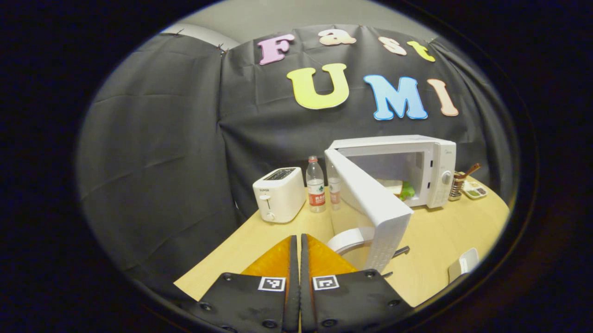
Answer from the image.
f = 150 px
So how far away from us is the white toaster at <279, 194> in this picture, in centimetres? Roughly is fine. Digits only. 47
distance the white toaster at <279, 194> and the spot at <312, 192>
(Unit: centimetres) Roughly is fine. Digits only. 13
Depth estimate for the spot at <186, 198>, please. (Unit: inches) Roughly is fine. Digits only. 23
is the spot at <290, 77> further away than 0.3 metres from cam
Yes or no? yes
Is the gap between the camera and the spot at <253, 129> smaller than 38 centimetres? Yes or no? no
